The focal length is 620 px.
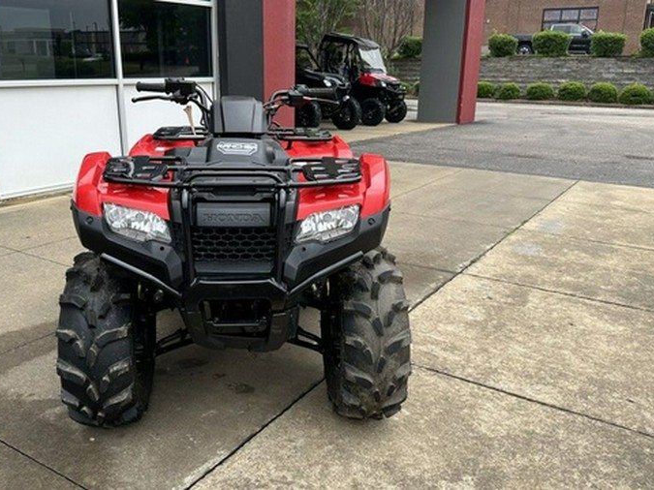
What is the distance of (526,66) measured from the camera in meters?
31.0

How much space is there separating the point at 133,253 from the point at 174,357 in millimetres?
1177

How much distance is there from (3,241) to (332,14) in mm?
21303

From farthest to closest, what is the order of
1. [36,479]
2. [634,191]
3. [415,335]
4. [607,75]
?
[607,75]
[634,191]
[415,335]
[36,479]

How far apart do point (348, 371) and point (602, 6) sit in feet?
148

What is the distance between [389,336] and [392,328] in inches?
1.5

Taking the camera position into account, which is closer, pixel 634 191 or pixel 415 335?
pixel 415 335

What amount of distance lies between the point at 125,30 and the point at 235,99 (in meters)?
5.38

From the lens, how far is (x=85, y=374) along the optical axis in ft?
7.70

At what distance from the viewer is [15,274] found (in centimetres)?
438

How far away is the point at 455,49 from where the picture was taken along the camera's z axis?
52.9 feet

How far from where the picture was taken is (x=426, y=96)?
17.0m

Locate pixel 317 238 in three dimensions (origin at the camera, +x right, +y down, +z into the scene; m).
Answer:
(-0.04, -0.02, 2.32)

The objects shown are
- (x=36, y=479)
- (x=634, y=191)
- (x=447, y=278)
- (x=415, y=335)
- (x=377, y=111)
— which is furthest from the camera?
(x=377, y=111)

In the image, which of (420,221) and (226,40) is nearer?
(420,221)

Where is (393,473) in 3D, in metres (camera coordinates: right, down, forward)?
(0.25, 0.87, 2.40)

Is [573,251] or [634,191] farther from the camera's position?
[634,191]

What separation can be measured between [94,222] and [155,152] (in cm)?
99

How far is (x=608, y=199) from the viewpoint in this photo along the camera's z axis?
7569mm

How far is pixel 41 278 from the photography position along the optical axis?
4.32 metres

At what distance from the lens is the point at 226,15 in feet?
27.7

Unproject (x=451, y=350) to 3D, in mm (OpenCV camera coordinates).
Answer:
(679, 573, 3457)

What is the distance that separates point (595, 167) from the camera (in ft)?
33.1
